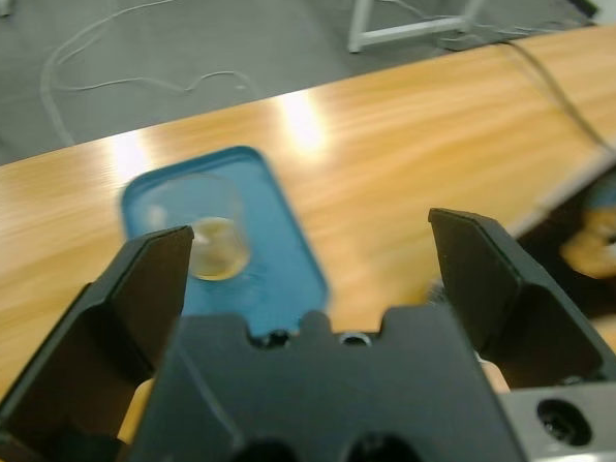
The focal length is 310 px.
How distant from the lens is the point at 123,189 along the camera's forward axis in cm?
34.0

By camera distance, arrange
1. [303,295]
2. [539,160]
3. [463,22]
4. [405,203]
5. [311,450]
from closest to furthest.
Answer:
[311,450], [303,295], [405,203], [539,160], [463,22]

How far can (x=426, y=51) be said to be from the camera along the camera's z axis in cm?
168.2

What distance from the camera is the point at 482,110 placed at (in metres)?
0.442

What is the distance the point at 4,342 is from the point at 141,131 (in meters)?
0.272

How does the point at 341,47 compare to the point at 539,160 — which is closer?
the point at 539,160

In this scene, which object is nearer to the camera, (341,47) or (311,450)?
(311,450)

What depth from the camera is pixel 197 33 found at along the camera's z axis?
1.725 meters

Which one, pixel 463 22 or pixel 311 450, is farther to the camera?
pixel 463 22

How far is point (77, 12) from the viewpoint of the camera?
1.790 meters

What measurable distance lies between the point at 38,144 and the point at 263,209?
1.520 metres

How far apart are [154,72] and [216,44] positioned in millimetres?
362

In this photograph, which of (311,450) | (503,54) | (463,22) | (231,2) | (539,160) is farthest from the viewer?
(231,2)

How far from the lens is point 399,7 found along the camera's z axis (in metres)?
1.776

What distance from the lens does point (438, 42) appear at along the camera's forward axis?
1.709m

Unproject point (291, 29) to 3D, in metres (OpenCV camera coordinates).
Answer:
(-0.088, -1.107, 1.755)

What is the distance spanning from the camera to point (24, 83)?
150.4 cm

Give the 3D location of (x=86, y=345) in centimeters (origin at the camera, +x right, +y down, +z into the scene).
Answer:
(-5.0, 2.6, 6.7)

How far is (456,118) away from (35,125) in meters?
1.733

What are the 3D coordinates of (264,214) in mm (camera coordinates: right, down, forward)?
(-49, -18, 345)

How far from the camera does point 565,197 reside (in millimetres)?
208

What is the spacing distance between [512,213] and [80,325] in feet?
1.361

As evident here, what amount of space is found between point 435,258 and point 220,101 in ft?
4.716
